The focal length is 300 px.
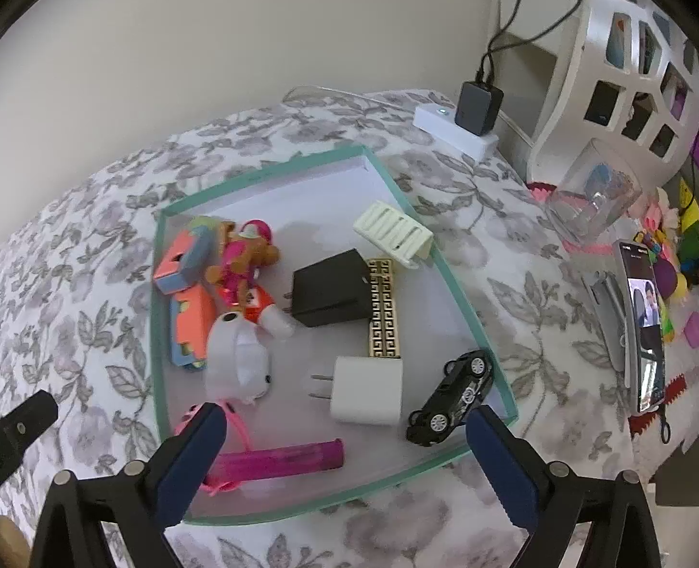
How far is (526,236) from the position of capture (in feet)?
0.860

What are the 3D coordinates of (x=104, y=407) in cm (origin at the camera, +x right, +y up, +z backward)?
(-22.4, -10.4, -18.3)

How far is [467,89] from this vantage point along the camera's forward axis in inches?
10.76

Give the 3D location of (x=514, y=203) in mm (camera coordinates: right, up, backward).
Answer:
(183, 95, -288)

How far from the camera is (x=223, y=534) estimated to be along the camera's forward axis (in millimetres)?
135

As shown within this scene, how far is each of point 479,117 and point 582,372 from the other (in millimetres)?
295

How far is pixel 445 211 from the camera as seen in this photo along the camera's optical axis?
0.278m

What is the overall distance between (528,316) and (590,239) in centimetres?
17.4

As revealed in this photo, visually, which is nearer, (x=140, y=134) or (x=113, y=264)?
(x=113, y=264)

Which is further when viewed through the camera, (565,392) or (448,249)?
(448,249)

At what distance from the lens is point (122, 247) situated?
280 millimetres

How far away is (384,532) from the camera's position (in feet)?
0.455

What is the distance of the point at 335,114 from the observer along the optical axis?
391mm

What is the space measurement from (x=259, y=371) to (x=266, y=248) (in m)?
0.093

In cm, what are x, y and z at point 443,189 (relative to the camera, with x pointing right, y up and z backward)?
(9.9, 10.3, -29.6)

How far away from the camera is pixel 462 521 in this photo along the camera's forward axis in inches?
5.46

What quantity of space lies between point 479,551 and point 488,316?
0.181 metres

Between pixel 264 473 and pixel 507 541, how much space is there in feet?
0.582

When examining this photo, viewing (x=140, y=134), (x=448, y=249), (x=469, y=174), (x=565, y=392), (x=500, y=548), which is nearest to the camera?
(x=500, y=548)

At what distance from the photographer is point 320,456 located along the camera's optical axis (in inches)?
6.02

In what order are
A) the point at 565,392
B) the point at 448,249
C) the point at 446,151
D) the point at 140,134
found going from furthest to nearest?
the point at 140,134 > the point at 446,151 > the point at 448,249 > the point at 565,392

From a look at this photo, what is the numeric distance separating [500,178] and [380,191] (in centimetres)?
15.7

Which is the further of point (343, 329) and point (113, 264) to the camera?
point (113, 264)
